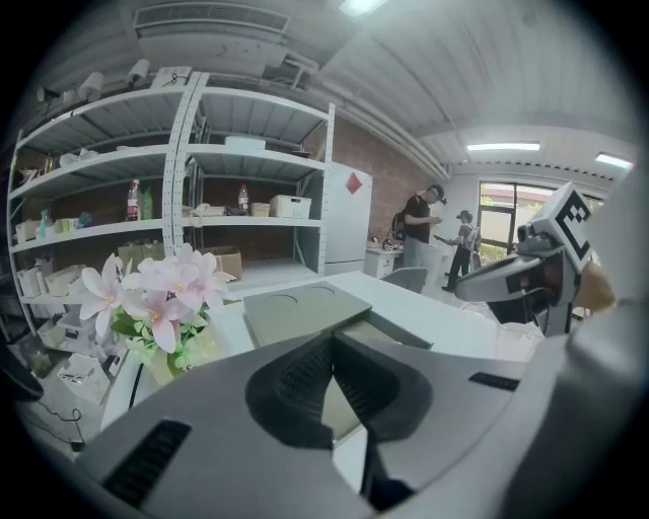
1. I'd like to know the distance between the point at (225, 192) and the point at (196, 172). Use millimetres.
Roughly 318mm.
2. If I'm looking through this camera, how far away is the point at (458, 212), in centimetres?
320.4cm or so.
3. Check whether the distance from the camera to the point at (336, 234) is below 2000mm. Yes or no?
Yes
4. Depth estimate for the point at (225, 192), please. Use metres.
I'd say 1.204m.
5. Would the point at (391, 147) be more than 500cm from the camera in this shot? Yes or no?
No
